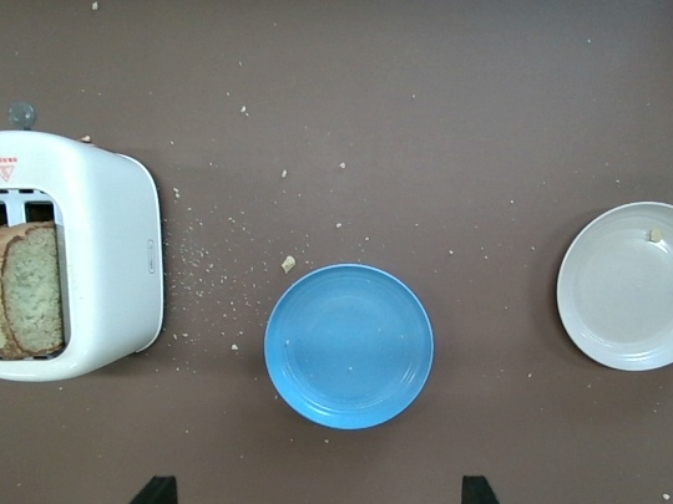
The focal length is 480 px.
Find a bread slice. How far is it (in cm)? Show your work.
Pixel: (19, 299)
Opposite edges: (13, 227), (23, 357)
Span in the image = √((23 − 13)² + (357 − 227)²) = 130 px
True span ≈ 10.3 cm
Depth = focal length × true span ÷ span in the image = 480 × 10.3 ÷ 130 = 38.0 cm
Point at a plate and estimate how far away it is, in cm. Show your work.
Pixel: (349, 336)
Opposite edges: (290, 287), (408, 405)
Span in the image = √((408 − 290)² + (405 − 287)²) = 167 px
True span ≈ 19.9 cm
Depth = focal length × true span ÷ span in the image = 480 × 19.9 ÷ 167 = 57.2 cm
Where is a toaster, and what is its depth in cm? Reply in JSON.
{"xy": [11, 177], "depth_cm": 40.8}
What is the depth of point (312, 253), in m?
0.58
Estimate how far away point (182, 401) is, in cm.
60.1
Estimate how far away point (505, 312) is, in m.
0.59
